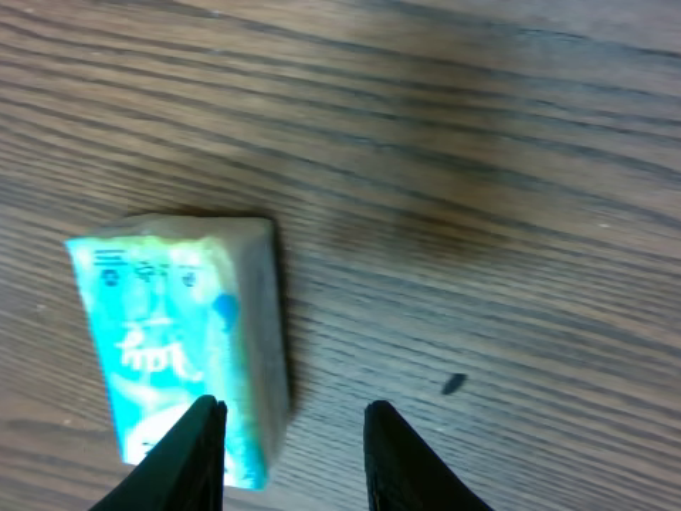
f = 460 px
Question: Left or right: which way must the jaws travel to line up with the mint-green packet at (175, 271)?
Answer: Left.

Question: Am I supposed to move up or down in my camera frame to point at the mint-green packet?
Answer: Up.

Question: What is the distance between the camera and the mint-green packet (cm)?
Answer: Approximately 11.4 centimetres.

